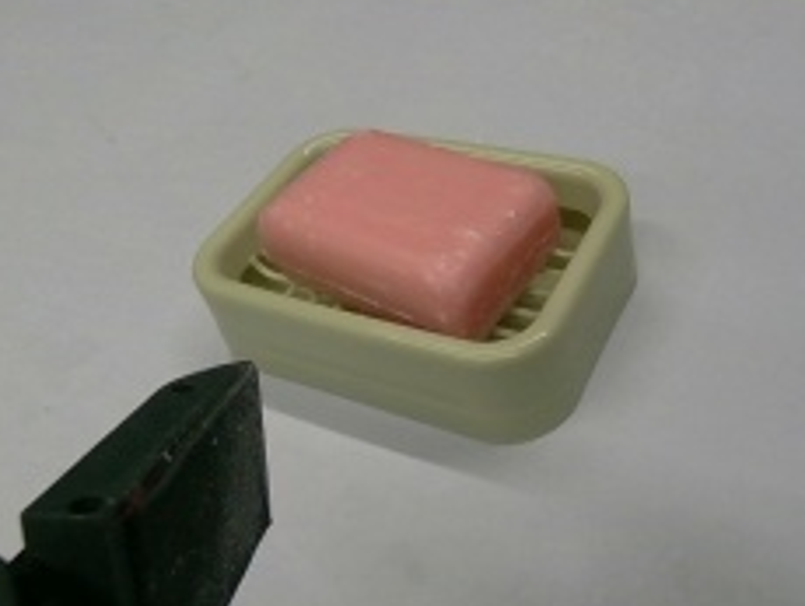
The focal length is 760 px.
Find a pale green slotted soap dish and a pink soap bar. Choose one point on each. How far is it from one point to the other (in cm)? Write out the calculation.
Pale green slotted soap dish: at (495, 387), depth ≈ 19.3 cm
Pink soap bar: at (414, 229), depth ≈ 20.4 cm
Gap across the image ≈ 4.7 cm
Depth gap = 20.4 − 19.3 = 1.1 cm
Distance = √(gap across the image² + depth gap²) = √(4.7² + 1.1²) = 4.8 cm
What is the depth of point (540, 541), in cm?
19.0
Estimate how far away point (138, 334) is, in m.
0.265
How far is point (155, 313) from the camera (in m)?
0.271
